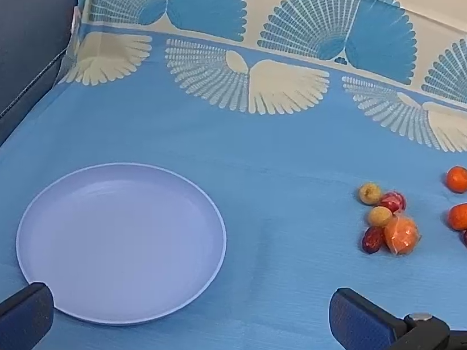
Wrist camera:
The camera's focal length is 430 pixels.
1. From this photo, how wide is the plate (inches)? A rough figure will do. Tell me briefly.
The breadth of the plate is about 8 inches.
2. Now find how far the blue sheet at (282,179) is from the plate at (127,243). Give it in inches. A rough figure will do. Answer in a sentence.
The real-world distance between the plate at (127,243) and the blue sheet at (282,179) is approximately 8 inches.
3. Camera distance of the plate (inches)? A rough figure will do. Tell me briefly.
Measured from the camera, the plate is 16 inches away.
